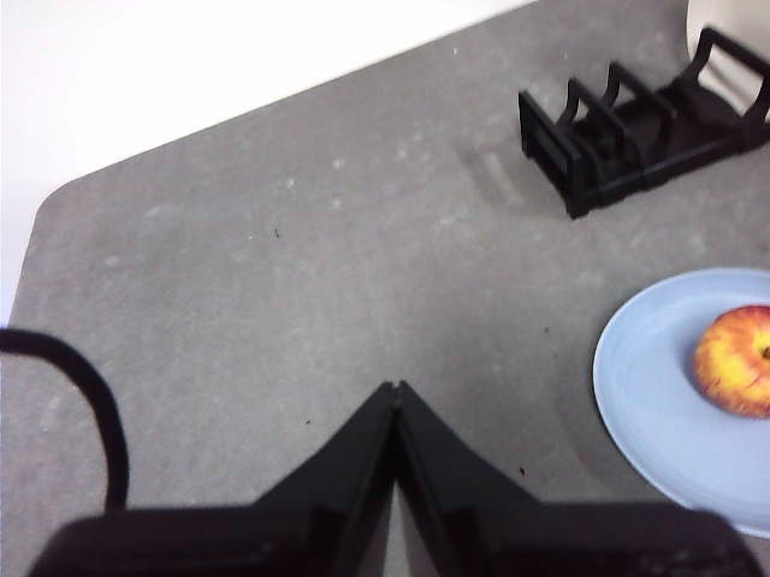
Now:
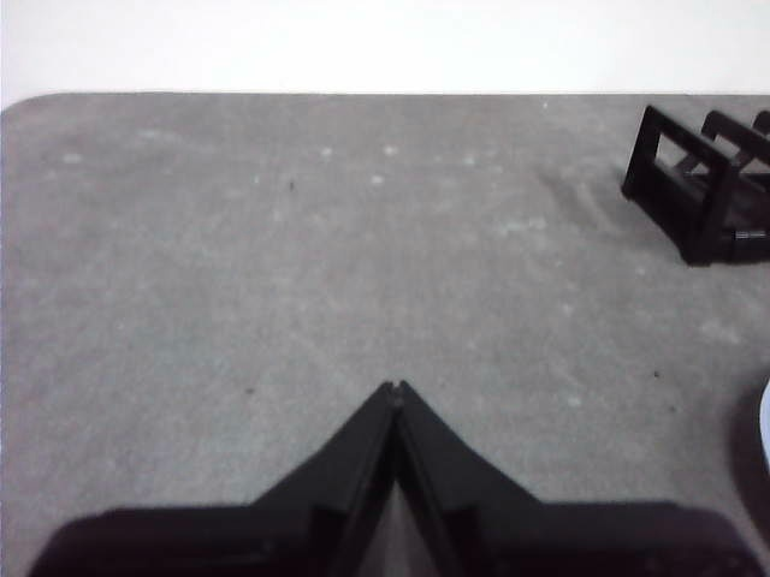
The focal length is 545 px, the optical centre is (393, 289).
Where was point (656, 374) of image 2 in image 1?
[546, 330]
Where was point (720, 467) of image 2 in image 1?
[582, 390]
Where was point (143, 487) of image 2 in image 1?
hidden
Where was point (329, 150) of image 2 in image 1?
[292, 181]
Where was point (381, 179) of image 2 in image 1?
[340, 202]
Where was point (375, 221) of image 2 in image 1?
[346, 250]
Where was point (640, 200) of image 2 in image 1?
[536, 158]
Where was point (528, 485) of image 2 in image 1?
[474, 435]
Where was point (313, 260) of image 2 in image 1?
[313, 304]
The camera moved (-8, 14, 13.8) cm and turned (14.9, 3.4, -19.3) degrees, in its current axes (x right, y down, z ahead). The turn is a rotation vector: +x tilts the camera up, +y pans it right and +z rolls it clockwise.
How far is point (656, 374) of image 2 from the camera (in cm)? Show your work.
Match in image 1: (546, 330)
Lens distortion: small
With the camera's turn undone = (546, 330) rotated by (-14.9, -3.4, 19.3) degrees = (473, 521)
Disparity in x = 473 − 656 = -183 px
Pixels from centre = 473 − 393 = 80 px
Depth = (focal length × move right − pixels from centre × move ahead) ÷ disparity = (545 × (-8) − 80 × 13.8) ÷ (-183) = (-4360 − 1104) ÷ (-183) = -5464 ÷ (-183) = 29.9 cm
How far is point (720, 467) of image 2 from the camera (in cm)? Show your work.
Match in image 1: (582, 390)
Lens distortion: small
With the camera's turn undone = (582, 390) rotated by (-14.9, -3.4, 19.3) degrees = (492, 601)
Disparity in x = 492 − 720 = -228 px
Pixels from centre = 492 − 393 = 99 px
Depth = (focal length × move right − pixels from centre × move ahead) ÷ disparity = (545 × (-8) − 99 × 13.8) ÷ (-228) = (-4360 − 1366.2) ÷ (-228) = -5726.2 ÷ (-228) = 25.1 cm
